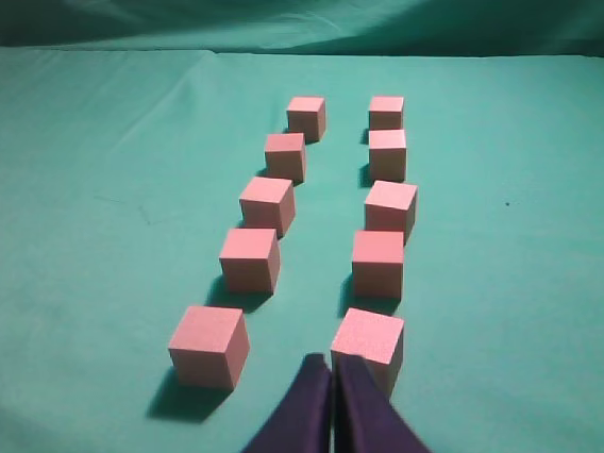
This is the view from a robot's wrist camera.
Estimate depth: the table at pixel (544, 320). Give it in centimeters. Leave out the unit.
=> 29.4
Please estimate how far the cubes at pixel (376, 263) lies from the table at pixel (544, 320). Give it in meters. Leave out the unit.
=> 0.099
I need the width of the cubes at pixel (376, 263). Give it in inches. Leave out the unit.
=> 1.1
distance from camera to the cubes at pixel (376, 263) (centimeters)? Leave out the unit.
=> 29.8
